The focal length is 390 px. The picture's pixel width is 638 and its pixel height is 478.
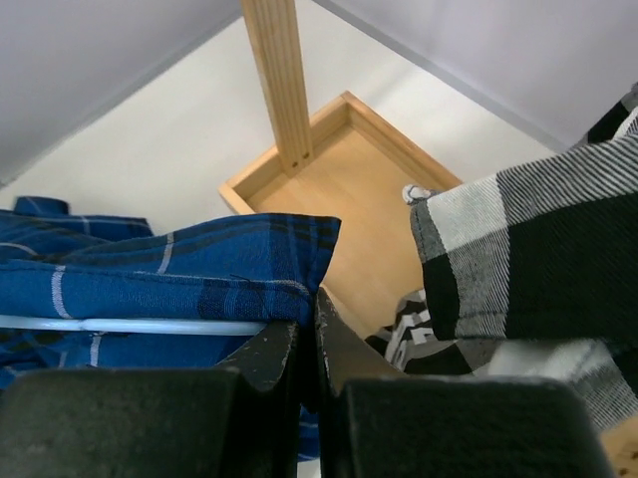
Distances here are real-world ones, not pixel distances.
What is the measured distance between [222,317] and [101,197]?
55.1cm

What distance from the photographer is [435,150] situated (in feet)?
1.906

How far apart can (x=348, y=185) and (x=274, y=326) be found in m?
0.469

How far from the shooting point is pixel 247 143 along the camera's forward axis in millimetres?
601

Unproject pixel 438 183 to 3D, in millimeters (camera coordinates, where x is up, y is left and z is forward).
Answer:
(78, -159, 521)

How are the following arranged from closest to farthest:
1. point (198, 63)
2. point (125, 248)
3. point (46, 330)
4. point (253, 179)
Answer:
point (46, 330) < point (125, 248) < point (253, 179) < point (198, 63)

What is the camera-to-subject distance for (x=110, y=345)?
139mm

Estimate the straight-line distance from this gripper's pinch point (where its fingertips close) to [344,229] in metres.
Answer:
0.387

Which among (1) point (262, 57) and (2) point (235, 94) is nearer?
(1) point (262, 57)

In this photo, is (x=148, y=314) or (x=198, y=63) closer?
(x=148, y=314)

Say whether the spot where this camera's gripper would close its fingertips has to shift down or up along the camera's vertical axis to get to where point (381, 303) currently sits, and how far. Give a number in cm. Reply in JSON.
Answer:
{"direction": "down", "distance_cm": 5.6}

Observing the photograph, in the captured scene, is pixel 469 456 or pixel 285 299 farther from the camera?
pixel 285 299

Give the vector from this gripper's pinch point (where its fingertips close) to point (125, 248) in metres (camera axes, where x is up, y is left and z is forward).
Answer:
(0.017, 0.081, 0.021)

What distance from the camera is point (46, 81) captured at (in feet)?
2.021

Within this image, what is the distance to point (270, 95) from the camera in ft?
1.358

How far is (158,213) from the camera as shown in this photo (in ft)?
1.838

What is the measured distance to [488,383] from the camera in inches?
1.33

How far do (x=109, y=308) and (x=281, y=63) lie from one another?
1.088ft

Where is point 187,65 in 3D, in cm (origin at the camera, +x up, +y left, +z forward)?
(30.8, 22.8, 67.4)

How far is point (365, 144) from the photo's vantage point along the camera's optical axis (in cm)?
58.3

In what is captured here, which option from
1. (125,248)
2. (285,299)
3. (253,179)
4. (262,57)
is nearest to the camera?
(285,299)

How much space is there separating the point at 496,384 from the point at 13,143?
0.820 meters

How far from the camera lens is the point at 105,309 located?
12.5 cm

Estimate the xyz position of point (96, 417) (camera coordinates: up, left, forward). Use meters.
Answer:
(-0.014, 0.018, 0.031)

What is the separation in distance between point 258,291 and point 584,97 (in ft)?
1.893

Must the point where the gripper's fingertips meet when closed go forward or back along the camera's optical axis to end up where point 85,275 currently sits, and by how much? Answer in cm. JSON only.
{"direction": "back", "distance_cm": 2.4}

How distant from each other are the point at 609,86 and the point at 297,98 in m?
0.387
